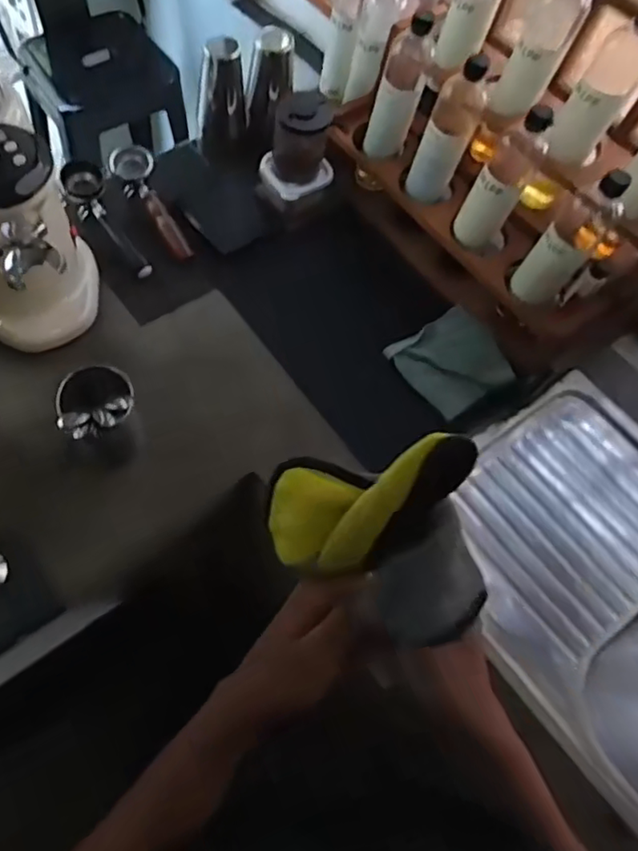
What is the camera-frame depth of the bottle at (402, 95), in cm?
90.6
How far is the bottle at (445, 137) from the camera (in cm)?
86.7
